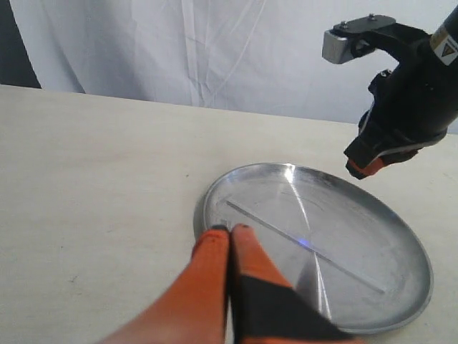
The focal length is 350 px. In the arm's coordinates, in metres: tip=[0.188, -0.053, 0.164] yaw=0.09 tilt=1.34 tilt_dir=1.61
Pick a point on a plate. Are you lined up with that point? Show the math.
Plate: at (348, 254)
Going straight down, the gripper lands: below the image
Error right in the image ~ 0.178 m
Error up in the image ~ 0.188 m
Image right, in the arm's axes = (cos(yaw), sin(yaw)) = (cos(0.09), sin(0.09)) = (0.996, 0.090)
Image up, in the arm's axes = (-sin(yaw), cos(yaw)) = (-0.090, 0.996)
Move = error right * image right + error up * image up = 0.178 * (0.996, 0.090) + 0.188 * (-0.090, 0.996) = (0.160, 0.203) m
Target = tip + move = (0.188, -0.053) + (0.160, 0.203) = (0.348, 0.150) m
Length of the move = sqrt(0.160**2 + 0.203**2) = 0.258 m
Lined up (within 0.02 m)? 0.258 >= 0.02, so no
